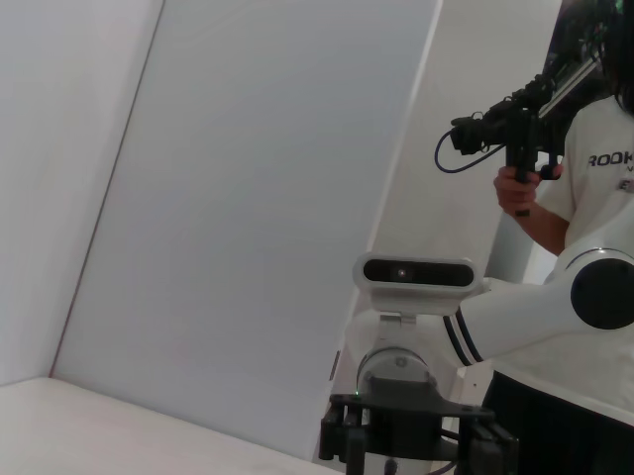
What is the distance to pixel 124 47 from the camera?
827 millimetres

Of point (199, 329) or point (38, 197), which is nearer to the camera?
point (38, 197)

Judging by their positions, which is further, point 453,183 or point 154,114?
point 453,183

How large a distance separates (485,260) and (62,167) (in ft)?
4.62

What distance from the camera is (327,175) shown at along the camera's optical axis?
0.86 m

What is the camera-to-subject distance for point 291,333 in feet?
2.84

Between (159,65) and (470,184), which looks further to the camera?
(470,184)

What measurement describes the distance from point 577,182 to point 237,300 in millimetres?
695

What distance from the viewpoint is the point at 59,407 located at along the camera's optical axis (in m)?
0.79

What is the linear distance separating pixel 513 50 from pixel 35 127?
1.55 meters

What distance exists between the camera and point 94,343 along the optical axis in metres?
0.89

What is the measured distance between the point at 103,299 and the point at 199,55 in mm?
382

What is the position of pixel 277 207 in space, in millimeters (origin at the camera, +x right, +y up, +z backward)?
(-46, 48, -862)

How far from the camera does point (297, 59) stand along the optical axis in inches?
34.08

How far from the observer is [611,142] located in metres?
1.11

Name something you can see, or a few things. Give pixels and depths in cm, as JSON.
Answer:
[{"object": "person", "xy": [584, 159], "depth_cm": 114.9}]

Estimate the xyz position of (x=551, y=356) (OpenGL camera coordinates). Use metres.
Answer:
(0.402, -0.193, -1.015)

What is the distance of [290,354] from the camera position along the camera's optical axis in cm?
86.6
